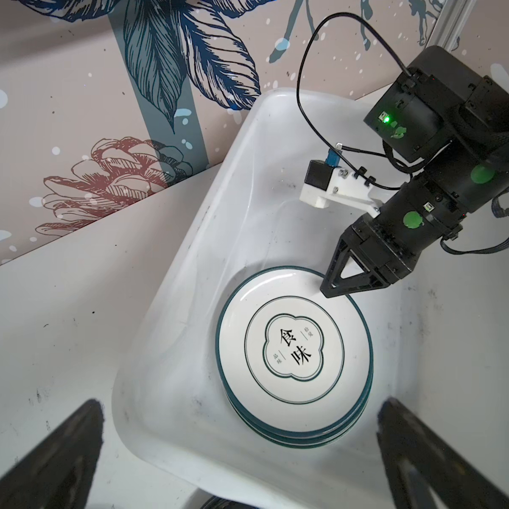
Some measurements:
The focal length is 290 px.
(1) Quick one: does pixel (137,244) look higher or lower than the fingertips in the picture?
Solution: Higher.
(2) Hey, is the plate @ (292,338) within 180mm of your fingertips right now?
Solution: No.
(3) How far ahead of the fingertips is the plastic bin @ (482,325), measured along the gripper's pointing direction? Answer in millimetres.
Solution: 157mm.
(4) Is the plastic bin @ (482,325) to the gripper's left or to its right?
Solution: Right.
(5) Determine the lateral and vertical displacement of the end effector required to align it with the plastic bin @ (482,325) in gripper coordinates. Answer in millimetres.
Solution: Right 246mm; down 105mm.
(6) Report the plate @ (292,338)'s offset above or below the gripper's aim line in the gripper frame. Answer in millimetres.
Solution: Down 163mm.
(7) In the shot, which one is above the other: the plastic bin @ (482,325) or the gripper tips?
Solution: The plastic bin @ (482,325).
